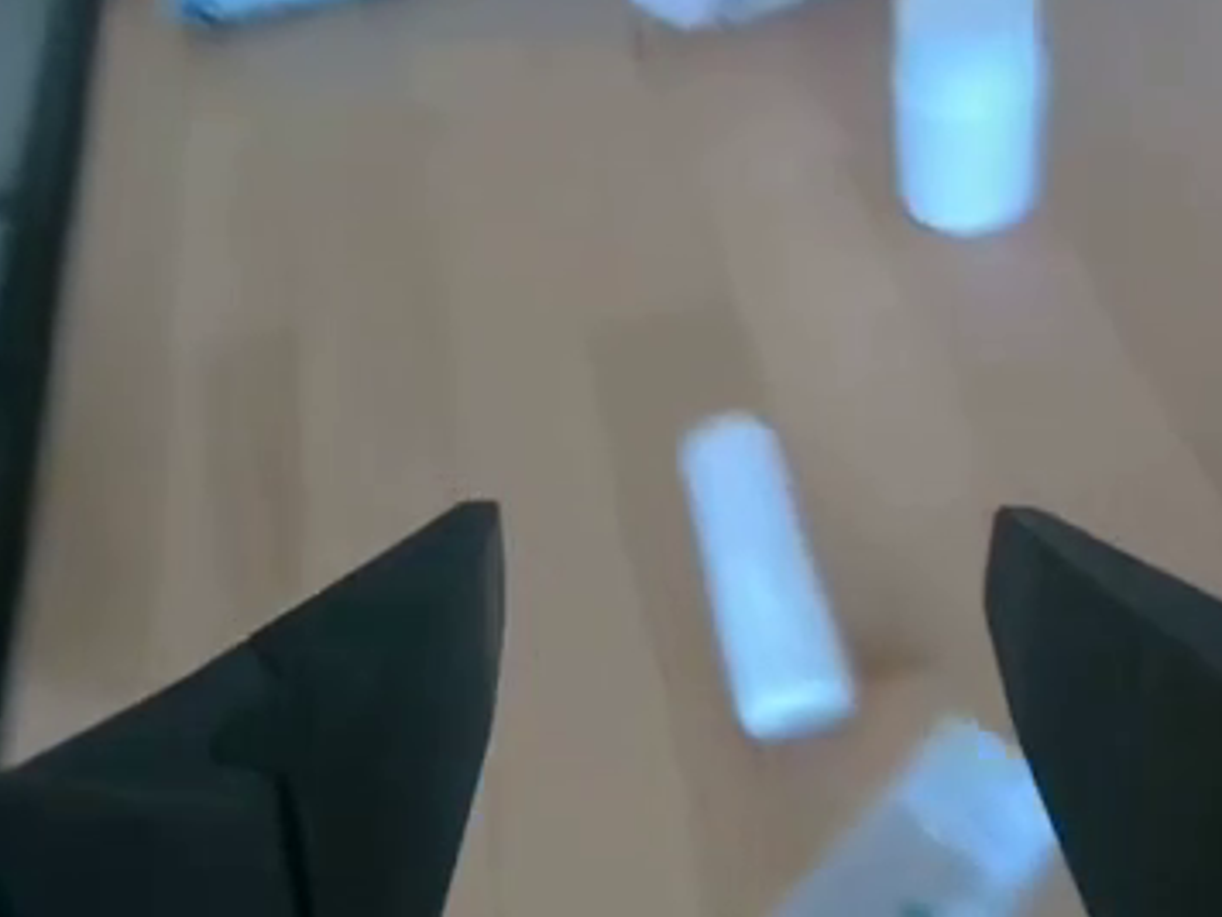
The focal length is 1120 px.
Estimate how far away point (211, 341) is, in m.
0.372
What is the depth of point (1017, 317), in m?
0.307
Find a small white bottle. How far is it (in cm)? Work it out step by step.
Pixel: (966, 5)
Opposite edges: (894, 94), (1045, 94)
Span in the image = 1045 − 894 = 151 px
Physical span ≈ 3.9 cm
Distance = focal length × physical span / span in the image = 1120 × 3.9 / 151 = 28.9 cm
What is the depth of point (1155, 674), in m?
0.078
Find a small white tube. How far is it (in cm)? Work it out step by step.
Pixel: (791, 678)
Opposite edges: (712, 421), (805, 734)
Span in the image = √((805 − 712)² + (734 − 421)²) = 327 px
Physical span ≈ 7.9 cm
Distance = focal length × physical span / span in the image = 1120 × 7.9 / 327 = 27.1 cm
